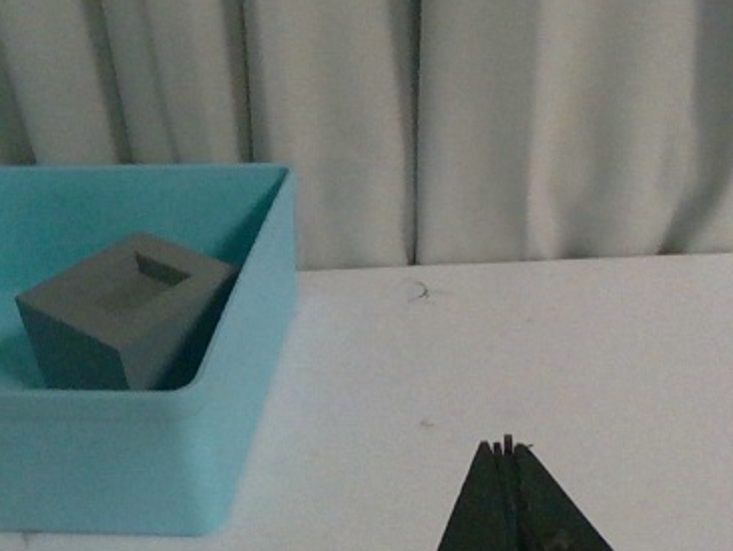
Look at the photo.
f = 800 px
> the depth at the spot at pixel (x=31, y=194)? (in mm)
580 mm
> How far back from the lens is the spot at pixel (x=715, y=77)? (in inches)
21.2 in
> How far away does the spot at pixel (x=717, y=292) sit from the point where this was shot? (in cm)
57.6 cm
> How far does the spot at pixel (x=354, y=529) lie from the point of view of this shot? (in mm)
414 mm
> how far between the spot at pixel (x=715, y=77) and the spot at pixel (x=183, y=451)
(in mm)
425 mm
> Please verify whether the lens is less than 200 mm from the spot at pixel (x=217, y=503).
No
